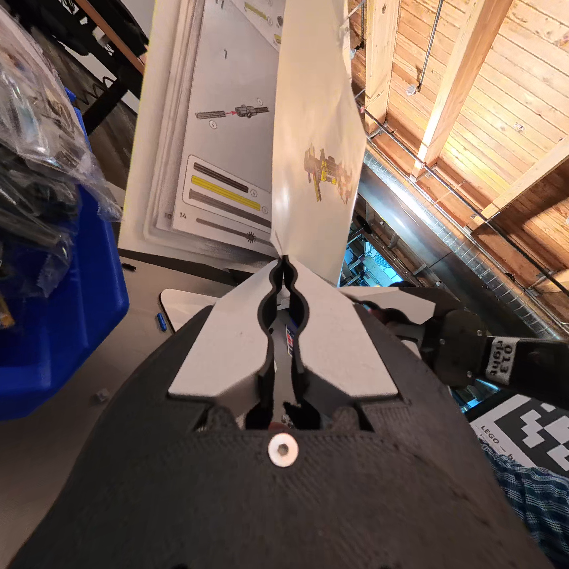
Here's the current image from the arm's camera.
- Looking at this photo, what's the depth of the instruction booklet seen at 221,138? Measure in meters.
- Around 0.122 m.
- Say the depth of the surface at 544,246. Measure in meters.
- Around 3.277 m.
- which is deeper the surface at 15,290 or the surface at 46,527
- The surface at 15,290.
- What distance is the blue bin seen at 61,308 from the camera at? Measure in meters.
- Around 0.133 m.
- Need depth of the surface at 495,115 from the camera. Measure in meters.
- Around 2.712 m.
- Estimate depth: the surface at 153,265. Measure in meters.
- Around 0.355 m.
